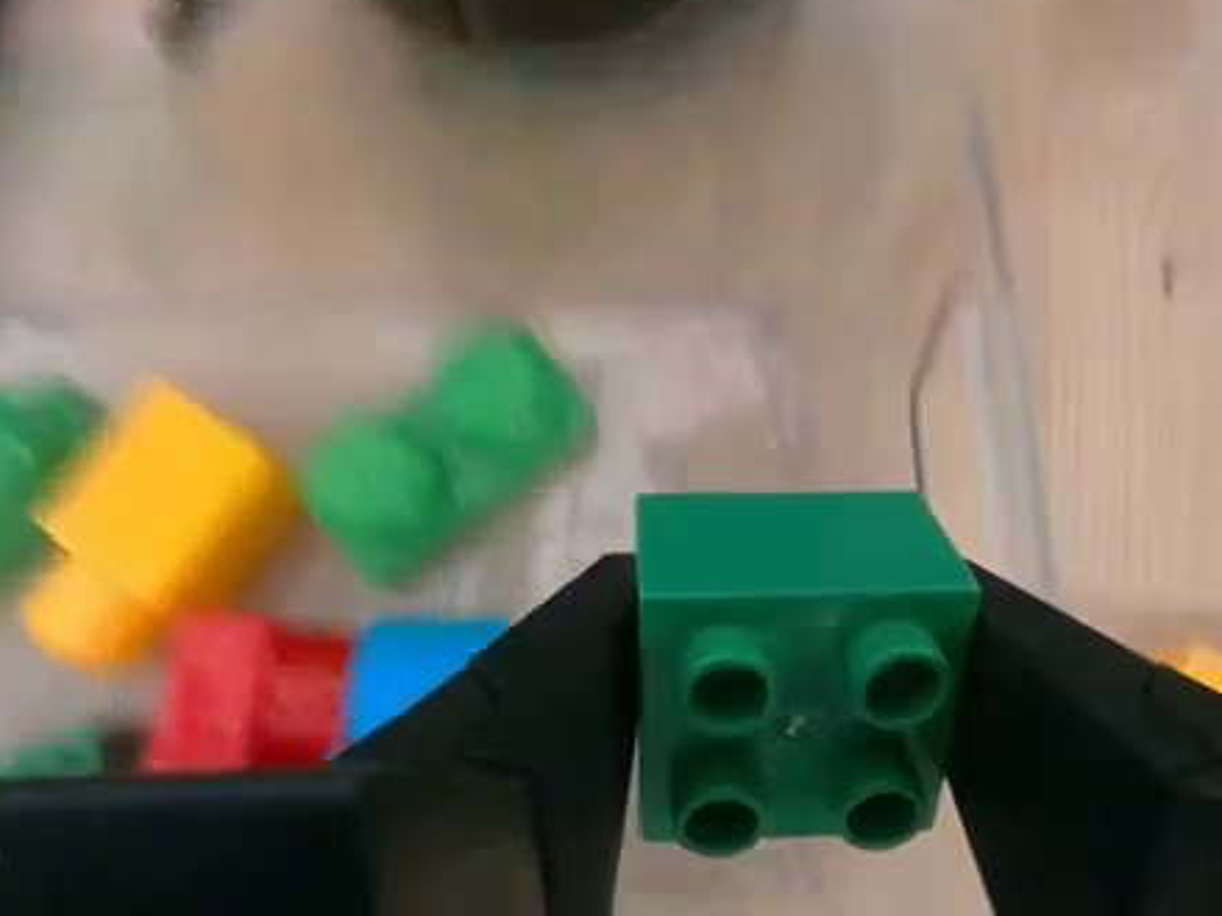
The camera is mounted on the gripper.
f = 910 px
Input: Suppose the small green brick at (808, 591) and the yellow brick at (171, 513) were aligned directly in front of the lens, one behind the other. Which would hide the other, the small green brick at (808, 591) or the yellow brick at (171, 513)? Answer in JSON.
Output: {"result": "the small green brick"}
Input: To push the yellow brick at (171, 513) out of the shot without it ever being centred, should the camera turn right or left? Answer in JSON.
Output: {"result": "right"}
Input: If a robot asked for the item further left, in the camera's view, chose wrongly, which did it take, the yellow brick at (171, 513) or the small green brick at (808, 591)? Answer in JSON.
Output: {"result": "the small green brick"}
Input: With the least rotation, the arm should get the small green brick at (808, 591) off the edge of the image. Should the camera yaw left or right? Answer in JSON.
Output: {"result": "left"}
